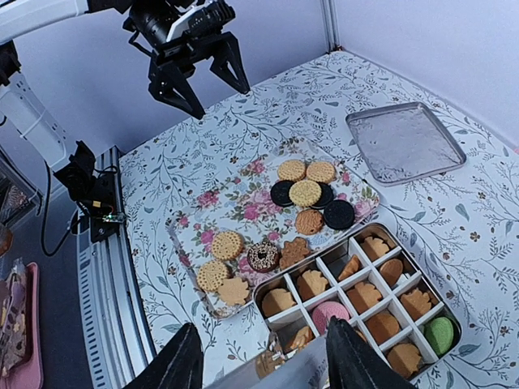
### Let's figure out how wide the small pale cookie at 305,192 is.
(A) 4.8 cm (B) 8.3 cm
(A) 4.8 cm

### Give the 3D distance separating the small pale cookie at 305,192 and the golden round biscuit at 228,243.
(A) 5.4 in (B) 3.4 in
(A) 5.4 in

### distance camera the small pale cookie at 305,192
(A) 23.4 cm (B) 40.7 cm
(B) 40.7 cm

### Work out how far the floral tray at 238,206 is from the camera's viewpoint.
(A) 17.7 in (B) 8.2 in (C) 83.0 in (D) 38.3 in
(A) 17.7 in

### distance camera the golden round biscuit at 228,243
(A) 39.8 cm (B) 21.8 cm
(A) 39.8 cm

